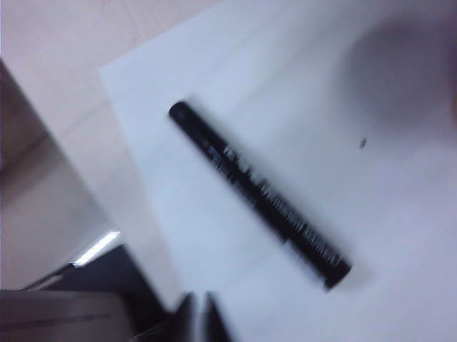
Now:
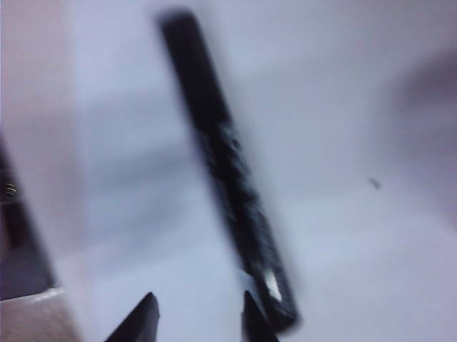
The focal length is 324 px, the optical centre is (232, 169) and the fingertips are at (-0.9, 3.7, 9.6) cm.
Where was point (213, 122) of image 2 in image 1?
[220, 151]
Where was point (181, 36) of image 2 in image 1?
[180, 113]
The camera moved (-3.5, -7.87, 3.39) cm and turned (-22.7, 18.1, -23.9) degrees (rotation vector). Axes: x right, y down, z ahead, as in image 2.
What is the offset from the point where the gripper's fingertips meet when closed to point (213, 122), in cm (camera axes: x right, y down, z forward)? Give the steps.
Match in image 1: (220, 151)
Lens distortion: small
Corrected for the turn = (220, 151) rotated by (22.7, -18.1, 23.9) degrees = (147, -19)
Parallax in y = -19 - 122 = -141 px
Pixels from centre = -19 - 169 = -188 px
Depth = (focal length × move down - pixels from centre × move ahead) / parallax = (324 × (-7.87) - (-188) × 3.39) / (-141) = (-2549.88 - (-637.32)) / (-141) = -1912.56 / (-141) = 13.6 cm
Right of the camera = (x - centre x) × depth / focal length = (213 - 232) × 13.6 / 324 = -0.8 cm
Down from the camera = (y - centre y) × depth / focal length = (122 - 169) × 13.6 / 324 = -2.0 cm
Offset = (right, down, depth) - fingertips = (-0.8, -2.0, 13.6) - (-0.9, 3.7, 9.6) = (0.1, -5.7, 4.0) cm
Between the fingers? no
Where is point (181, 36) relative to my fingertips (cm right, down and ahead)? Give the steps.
Match in image 1: (180, 113)
Lens distortion: small
Corrected for the turn = (180, 113) rotated by (22.7, -18.1, 23.9) degrees = (115, -98)
Parallax in y = -98 - 36 = -134 px
Pixels from centre = -98 - 169 = -267 px
Depth = (focal length × move down - pixels from centre × move ahead) / parallax = (324 × (-7.87) - (-267) × 3.39) / (-134) = (-2549.88 - (-905.13)) / (-134) = -1644.75 / (-134) = 12.3 cm
Right of the camera = (x - centre x) × depth / focal length = (181 - 232) × 12.3 / 324 = -1.9 cm
Down from the camera = (y - centre y) × depth / focal length = (36 - 169) × 12.3 / 324 = -5.0 cm
Offset = (right, down, depth) - fingertips = (-1.9, -5.0, 12.3) - (-0.9, 3.7, 9.6) = (-1.0, -8.7, 2.7) cm
Between the fingers? no
